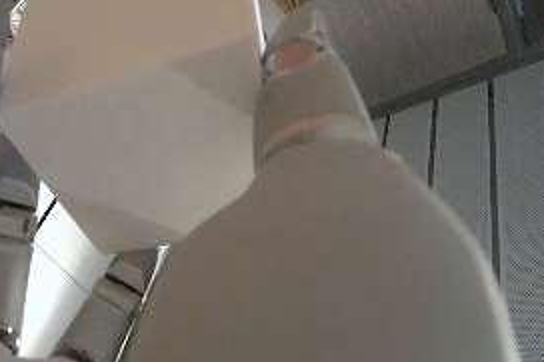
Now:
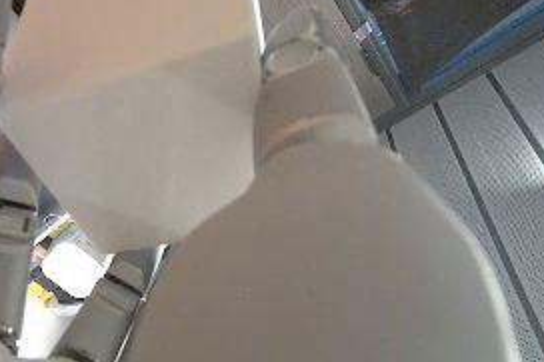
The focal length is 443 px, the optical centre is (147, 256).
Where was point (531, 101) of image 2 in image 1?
out of view
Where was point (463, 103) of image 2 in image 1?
out of view
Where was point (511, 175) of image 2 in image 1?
out of view
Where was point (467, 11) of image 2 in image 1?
out of view
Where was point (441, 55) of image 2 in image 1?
out of view
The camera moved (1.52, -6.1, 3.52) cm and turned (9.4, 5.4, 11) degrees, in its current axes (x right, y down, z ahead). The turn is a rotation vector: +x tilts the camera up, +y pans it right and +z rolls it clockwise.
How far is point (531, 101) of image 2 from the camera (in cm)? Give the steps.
Match in image 1: out of view, so can't triangulate
Estimated depth: about 158.7 cm
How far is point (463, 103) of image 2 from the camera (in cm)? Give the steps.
Match in image 1: out of view, so can't triangulate
Estimated depth: about 180.9 cm
